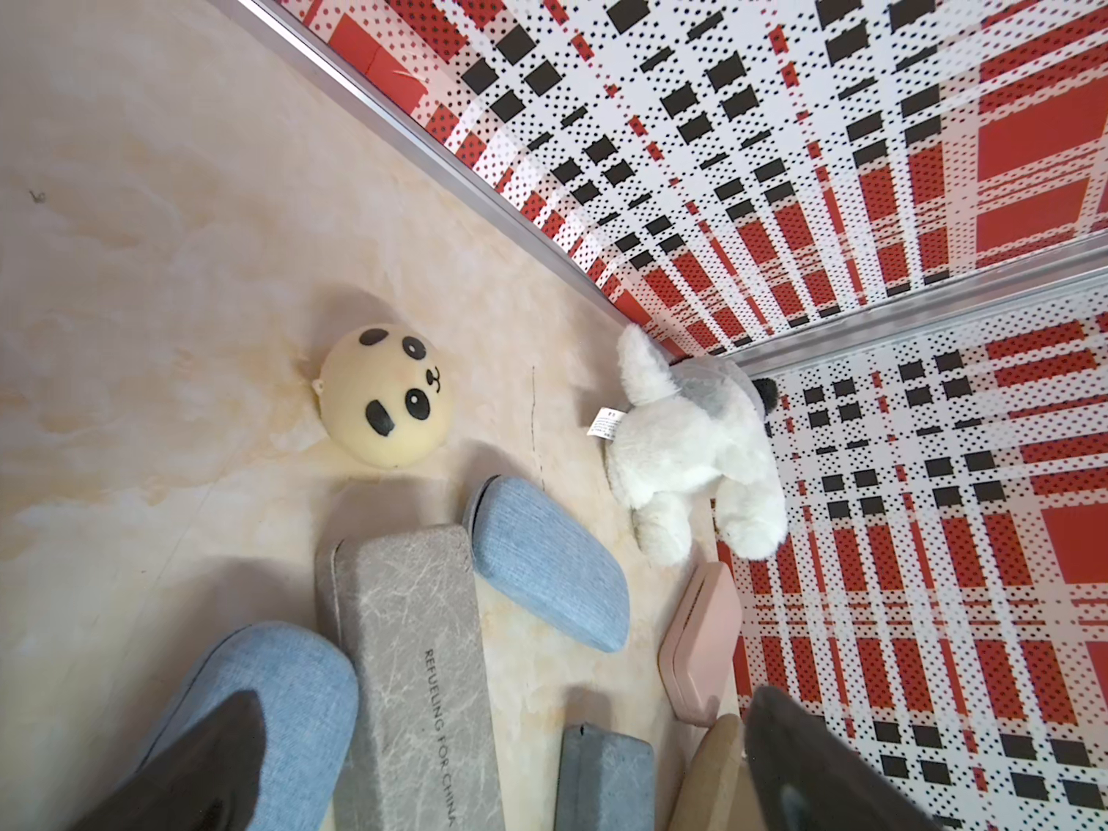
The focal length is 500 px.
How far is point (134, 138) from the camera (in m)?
0.20
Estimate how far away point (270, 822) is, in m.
0.15
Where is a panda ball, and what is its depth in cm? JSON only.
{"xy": [385, 395], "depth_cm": 22.2}
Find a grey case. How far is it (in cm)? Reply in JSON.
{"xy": [605, 801], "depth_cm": 28.8}
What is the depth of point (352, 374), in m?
0.22
